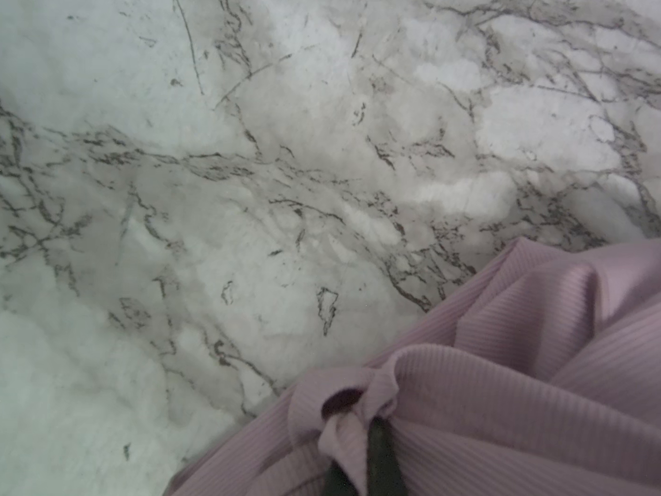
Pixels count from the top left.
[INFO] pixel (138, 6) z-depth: 14.7 centimeters.
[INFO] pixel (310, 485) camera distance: 6.7 centimeters.
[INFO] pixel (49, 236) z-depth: 13.3 centimeters.
